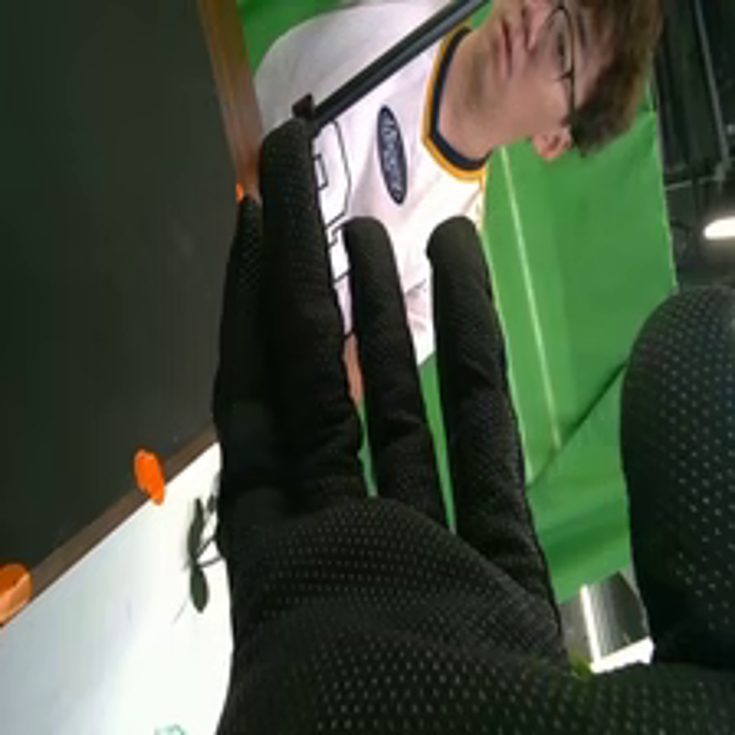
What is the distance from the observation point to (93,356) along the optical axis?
185 mm

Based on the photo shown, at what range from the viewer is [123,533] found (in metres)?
0.18

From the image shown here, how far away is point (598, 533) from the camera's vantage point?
1.34 metres

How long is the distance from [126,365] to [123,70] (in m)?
0.12

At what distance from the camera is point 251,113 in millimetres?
478

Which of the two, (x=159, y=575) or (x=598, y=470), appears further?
(x=598, y=470)

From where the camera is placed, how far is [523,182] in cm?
130.8

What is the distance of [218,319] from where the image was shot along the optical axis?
303 millimetres

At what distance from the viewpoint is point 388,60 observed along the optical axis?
494 mm

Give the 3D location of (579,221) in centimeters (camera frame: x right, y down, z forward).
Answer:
(73.7, -28.6, 130.6)

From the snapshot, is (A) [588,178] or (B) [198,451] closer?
(B) [198,451]

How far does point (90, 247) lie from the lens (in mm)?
195

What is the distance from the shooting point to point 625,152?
1251 millimetres

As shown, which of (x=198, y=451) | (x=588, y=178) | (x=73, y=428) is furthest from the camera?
(x=588, y=178)

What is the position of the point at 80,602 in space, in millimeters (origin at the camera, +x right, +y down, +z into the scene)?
(-124, 57, 156)

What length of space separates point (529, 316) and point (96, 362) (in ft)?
4.52

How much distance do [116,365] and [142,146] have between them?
0.10 meters

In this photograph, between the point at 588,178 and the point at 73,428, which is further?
the point at 588,178

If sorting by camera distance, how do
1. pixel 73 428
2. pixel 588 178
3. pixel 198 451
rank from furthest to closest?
pixel 588 178, pixel 198 451, pixel 73 428

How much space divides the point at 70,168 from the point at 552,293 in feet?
4.63

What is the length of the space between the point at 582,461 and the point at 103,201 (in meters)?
1.50

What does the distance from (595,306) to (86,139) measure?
148.5cm

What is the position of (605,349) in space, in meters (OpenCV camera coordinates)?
(0.851, -0.031, 1.337)
